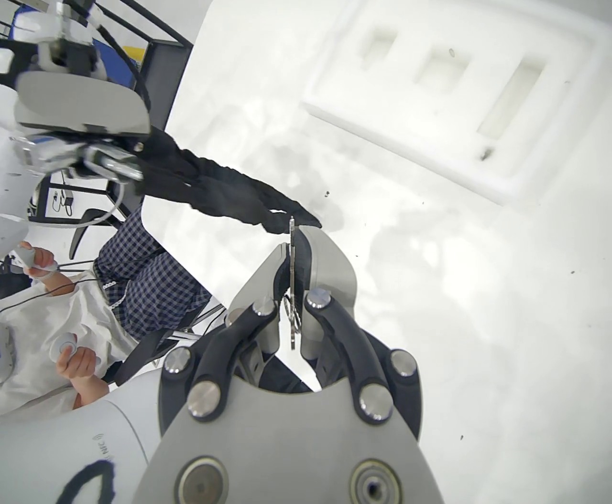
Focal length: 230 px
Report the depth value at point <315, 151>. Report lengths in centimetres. Point <315, 151> sits about 37.0 cm away.
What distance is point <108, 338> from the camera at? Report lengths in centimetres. It's about 66.5 cm away.
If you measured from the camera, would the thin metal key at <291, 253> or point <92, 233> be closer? I'd say the thin metal key at <291, 253>.
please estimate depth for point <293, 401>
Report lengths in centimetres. Point <293, 401> sits about 6.2 cm away.
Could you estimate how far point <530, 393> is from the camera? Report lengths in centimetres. Close to 24.2 cm.
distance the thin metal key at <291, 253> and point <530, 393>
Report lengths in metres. It comes to 0.359 m.
